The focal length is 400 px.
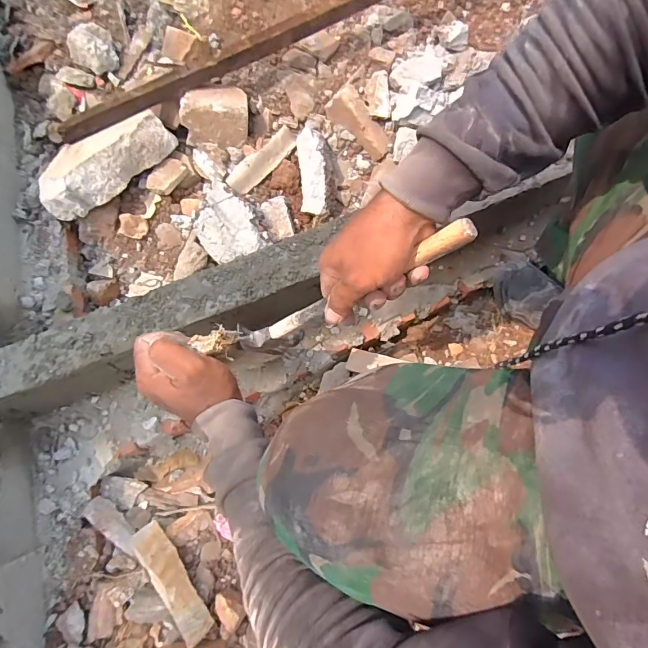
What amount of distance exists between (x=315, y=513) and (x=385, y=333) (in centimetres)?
53.2

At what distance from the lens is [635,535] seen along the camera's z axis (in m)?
0.18

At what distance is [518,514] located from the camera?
0.27 metres

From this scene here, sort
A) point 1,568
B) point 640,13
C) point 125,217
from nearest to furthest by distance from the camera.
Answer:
point 640,13 < point 1,568 < point 125,217

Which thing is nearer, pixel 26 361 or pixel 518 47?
pixel 518 47

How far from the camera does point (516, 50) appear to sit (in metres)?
0.28

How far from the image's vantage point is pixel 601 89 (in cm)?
28.2

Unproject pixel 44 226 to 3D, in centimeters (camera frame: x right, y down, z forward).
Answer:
(-57.5, -20.1, 82.0)

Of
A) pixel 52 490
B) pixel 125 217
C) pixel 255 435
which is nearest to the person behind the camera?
pixel 255 435

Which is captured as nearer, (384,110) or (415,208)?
(415,208)

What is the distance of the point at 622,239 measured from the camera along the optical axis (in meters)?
0.44

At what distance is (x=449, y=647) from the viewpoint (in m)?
0.25

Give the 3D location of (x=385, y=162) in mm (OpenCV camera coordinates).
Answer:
(132, -349, 861)

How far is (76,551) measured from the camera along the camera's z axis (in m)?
0.66

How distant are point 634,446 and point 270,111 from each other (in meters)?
0.90

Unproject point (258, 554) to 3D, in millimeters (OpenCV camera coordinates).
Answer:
(-52, 182, 314)

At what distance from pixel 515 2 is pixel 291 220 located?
2.521 ft

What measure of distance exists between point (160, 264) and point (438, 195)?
2.282 feet

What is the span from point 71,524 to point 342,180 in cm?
83.1

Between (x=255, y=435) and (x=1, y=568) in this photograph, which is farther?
(x=1, y=568)

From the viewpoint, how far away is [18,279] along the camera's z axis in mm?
764

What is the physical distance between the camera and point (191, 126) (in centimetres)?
82.4

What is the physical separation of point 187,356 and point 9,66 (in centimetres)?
96.5
